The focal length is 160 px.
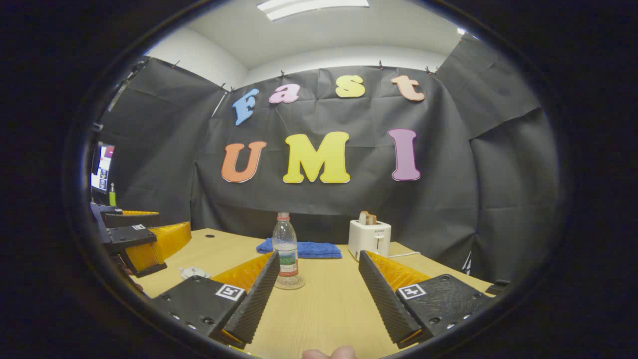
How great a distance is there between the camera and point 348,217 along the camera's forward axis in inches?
28.95

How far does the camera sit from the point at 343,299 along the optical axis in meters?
0.273

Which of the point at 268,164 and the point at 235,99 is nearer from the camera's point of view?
the point at 268,164

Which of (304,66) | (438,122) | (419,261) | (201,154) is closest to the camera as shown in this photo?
(419,261)

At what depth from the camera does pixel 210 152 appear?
3.389 feet

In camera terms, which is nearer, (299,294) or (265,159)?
(299,294)

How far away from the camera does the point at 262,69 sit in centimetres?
159.7

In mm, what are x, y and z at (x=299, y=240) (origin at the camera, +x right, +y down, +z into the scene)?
(-107, 334, 767)

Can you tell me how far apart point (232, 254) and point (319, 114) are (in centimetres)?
96.9

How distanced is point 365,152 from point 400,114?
1.255 feet

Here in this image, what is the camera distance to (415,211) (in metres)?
0.656

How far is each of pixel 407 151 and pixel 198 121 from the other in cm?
165.0

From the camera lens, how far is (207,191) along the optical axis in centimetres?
94.8

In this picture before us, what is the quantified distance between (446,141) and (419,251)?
27.18 inches

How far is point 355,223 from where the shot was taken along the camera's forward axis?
62.1 centimetres

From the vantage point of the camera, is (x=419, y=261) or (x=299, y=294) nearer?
(x=299, y=294)

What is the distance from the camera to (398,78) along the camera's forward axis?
2.866 ft

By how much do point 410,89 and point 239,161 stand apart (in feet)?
4.380

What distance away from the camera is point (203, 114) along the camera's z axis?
3.479ft

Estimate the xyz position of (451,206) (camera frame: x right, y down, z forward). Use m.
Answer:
(0.657, 0.130, 0.591)

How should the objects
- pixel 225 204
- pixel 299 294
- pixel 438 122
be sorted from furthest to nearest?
pixel 225 204
pixel 438 122
pixel 299 294

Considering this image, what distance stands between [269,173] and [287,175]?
0.372 feet

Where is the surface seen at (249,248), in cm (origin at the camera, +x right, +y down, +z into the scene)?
(-32.2, 33.5, 61.5)
